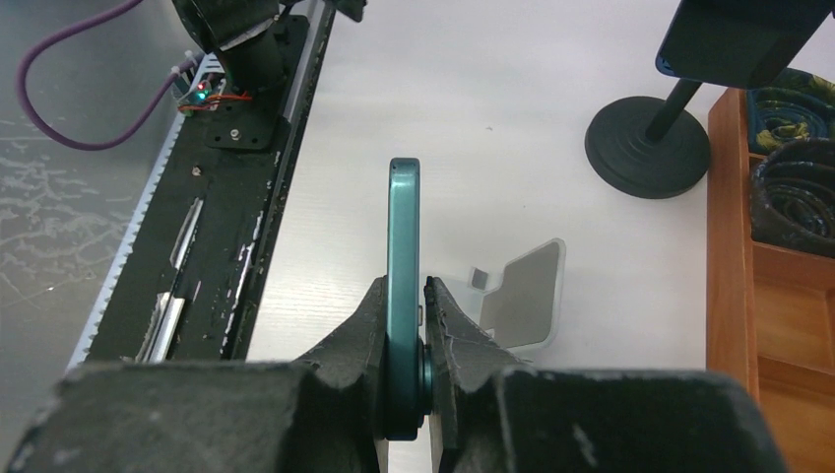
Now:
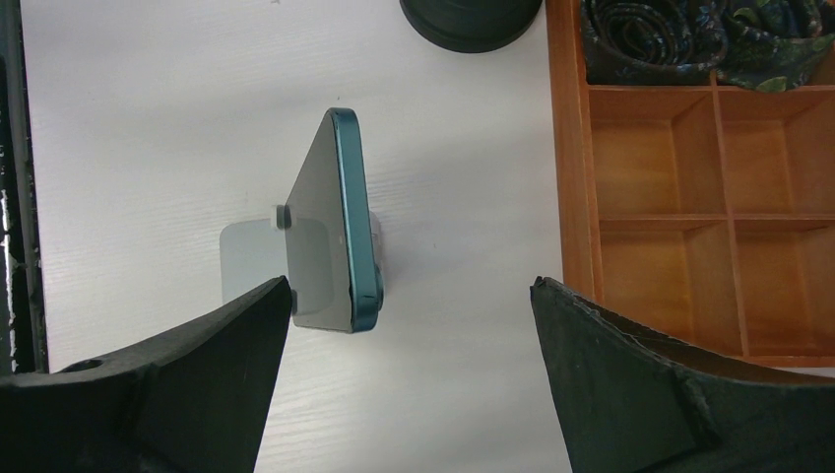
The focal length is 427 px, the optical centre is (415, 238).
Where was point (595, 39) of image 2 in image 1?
[766, 206]
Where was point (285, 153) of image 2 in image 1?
[474, 236]
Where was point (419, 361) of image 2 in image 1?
hidden
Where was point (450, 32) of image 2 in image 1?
[627, 177]
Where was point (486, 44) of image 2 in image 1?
[656, 193]
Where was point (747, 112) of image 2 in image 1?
out of view
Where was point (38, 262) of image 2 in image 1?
[266, 268]
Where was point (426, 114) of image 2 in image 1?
[595, 235]
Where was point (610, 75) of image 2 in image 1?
[775, 237]
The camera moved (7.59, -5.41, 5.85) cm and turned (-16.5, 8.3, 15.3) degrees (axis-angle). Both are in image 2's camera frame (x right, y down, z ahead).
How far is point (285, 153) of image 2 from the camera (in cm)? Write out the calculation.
Same point in image 1: (474, 236)
Lens distortion: small
Without the rotation = (474, 236) rotated by (16.5, -8.3, -15.3) degrees = (394, 103)
Shift in x = 394 - 285 = 109 px
Pixels from centre = 394 - 415 = -21 px
Depth = (focal length * move right - pixels from centre * move ahead) / shift = (427 * 7.59 - (-21) * 5.85) / 109 = (3240.93 - (-122.85)) / 109 = 3363.78 / 109 = 30.9 cm
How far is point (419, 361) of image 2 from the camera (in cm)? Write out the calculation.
Same point in image 1: hidden, so can't triangulate
Depth ~ 28.9 cm
